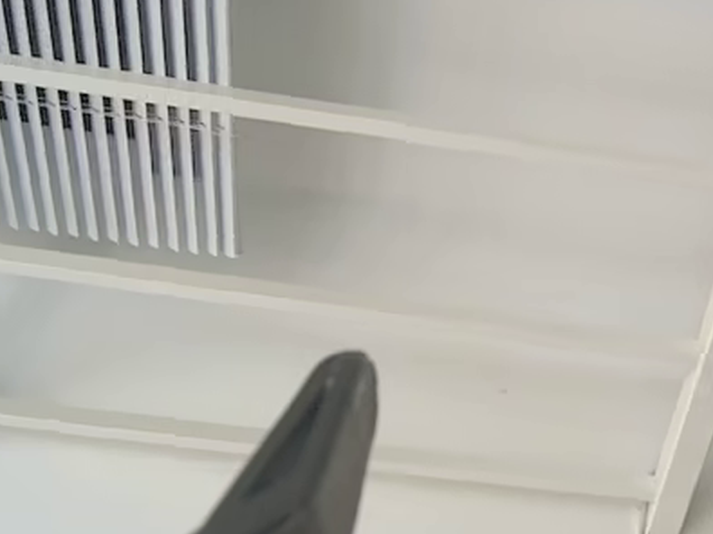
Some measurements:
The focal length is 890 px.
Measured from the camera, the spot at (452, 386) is 1.033 meters away.
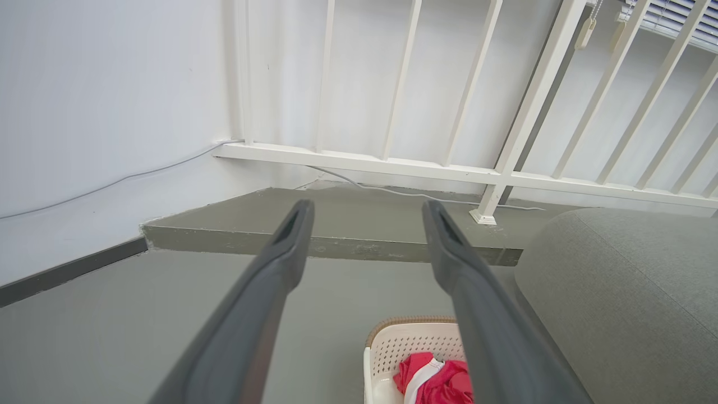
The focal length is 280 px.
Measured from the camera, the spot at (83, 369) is 0.448 meters away.
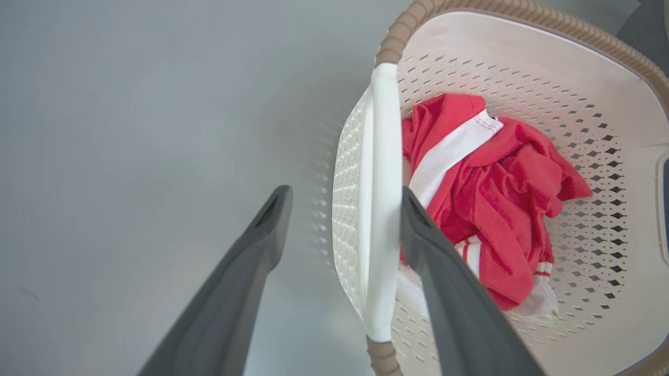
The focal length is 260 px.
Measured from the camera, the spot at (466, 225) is 0.206 meters away.
